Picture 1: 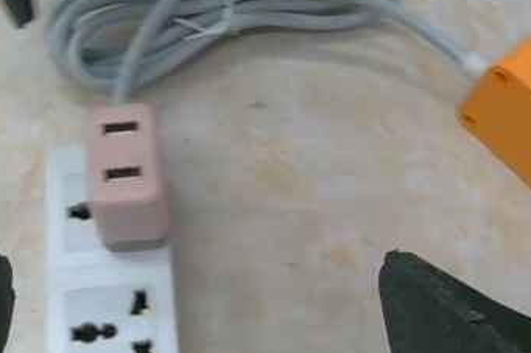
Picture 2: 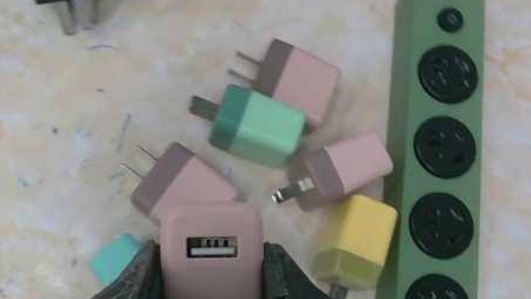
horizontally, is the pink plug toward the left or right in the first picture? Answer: left
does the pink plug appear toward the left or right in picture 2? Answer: right
